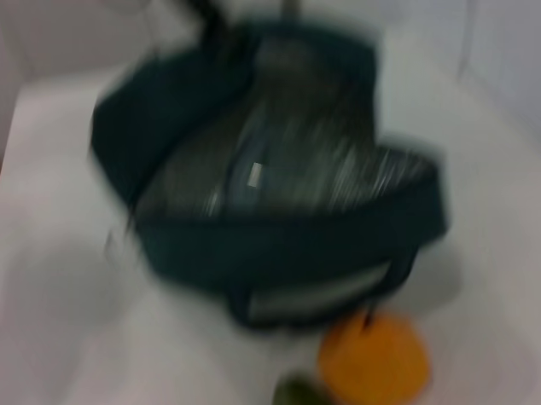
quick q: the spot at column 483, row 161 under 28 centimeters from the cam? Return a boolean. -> false
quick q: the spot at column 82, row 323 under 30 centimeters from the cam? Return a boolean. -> false
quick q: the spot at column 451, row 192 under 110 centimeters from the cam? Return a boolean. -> true
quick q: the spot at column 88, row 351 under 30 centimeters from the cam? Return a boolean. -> false
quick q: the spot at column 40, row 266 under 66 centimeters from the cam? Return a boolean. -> true
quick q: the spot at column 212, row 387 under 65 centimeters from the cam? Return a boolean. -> true
